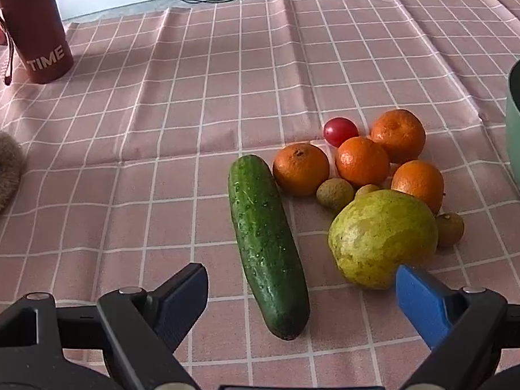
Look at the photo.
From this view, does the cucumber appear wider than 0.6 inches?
yes

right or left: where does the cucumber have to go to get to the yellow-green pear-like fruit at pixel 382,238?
right

